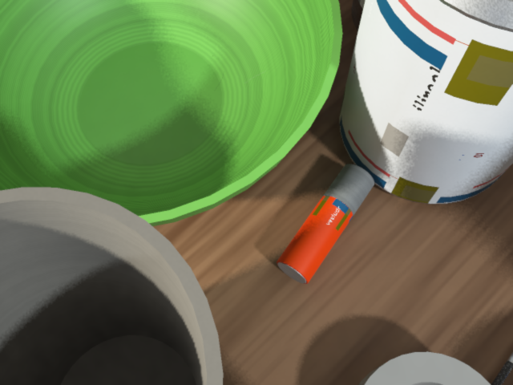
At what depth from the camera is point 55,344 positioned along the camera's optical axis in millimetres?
179

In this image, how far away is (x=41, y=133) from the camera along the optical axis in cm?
22.8

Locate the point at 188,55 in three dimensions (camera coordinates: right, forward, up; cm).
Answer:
(-3.1, 25.0, 6.3)

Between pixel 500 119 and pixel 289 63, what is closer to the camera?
pixel 500 119

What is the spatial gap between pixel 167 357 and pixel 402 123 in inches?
4.58

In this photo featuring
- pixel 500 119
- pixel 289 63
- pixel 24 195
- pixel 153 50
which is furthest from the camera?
pixel 153 50

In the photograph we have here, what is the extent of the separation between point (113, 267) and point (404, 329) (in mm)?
115

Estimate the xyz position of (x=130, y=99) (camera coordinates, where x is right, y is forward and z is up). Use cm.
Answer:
(-5.6, 24.1, 4.2)

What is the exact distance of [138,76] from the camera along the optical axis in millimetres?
246

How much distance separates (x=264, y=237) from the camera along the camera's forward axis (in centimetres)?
21.8

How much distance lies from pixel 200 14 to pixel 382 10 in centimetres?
12.0

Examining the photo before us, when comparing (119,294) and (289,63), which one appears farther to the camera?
(289,63)

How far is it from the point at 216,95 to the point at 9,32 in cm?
9.2

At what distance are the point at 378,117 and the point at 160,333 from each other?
0.347 feet

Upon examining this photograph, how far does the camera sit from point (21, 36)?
0.23 meters

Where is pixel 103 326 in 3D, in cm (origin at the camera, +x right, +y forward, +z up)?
(-5.3, 18.7, -4.6)

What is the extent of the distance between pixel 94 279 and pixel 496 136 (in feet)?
0.42

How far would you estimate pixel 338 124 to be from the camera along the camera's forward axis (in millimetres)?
239

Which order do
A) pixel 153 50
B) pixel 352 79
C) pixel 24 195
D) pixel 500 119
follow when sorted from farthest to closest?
pixel 153 50 → pixel 352 79 → pixel 500 119 → pixel 24 195

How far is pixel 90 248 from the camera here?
0.13 metres

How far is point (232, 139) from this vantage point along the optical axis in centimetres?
23.0

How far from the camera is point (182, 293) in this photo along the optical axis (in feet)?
0.37

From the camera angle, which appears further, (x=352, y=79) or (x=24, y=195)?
(x=352, y=79)
